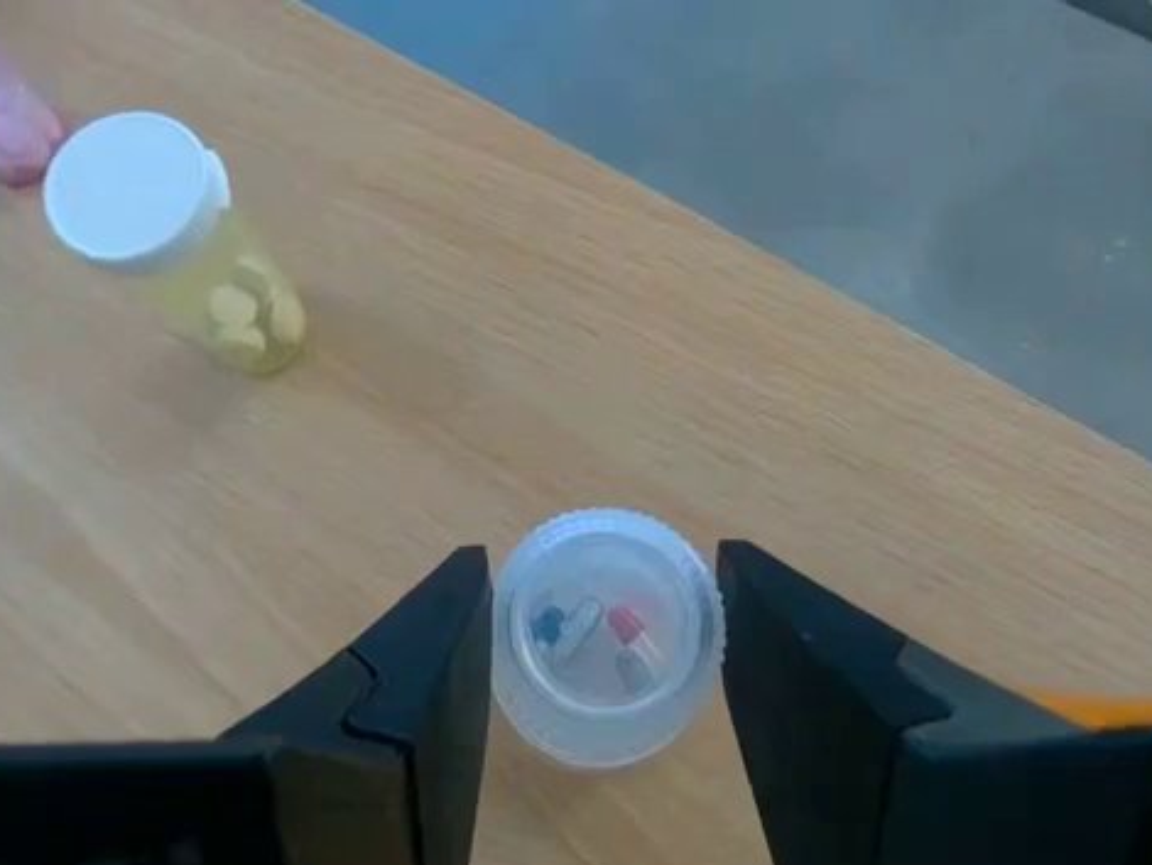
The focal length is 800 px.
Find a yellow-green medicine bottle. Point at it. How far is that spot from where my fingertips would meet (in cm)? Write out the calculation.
Where the fingertips would meet: pixel (610, 578), depth: about 10.9 cm
Yellow-green medicine bottle: pixel (138, 207), depth: about 12.3 cm
Forward = object depth - fingertip depth = 12.3 - 10.9 = 1.4 cm
Right of the fingertips: about -7.2 cm
Down from the fingertips: about -5.5 cm
Straight-line distance = sqrt(forward^2 + right^2 + down^2) = sqrt(1.4^2 + (-7.2)^2 + (-5.5)^2) = 9.2 cm
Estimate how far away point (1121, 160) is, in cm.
111.4
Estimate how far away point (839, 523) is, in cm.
17.1
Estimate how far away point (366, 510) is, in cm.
17.3
